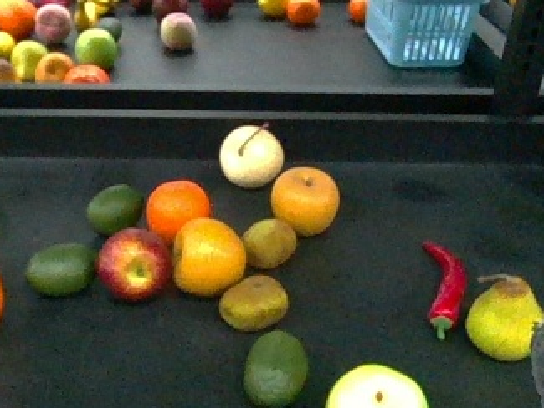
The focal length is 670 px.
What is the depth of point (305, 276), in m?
0.763
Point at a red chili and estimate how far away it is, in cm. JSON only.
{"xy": [444, 313], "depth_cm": 67.9}
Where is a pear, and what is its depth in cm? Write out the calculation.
Position in the image: (504, 318)
Edge pixels: (491, 356), (518, 279)
Size in the image = sqrt((518 - 491)^2 + (356 - 279)^2) = 82 px
Actual size ≈ 8.0 cm
Depth = focal length * actual size / size in the image = 670 * 8.0 / 82 = 65.4 cm
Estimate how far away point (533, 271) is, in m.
0.769
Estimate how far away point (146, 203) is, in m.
0.891
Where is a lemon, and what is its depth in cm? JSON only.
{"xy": [273, 0], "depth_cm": 157.5}
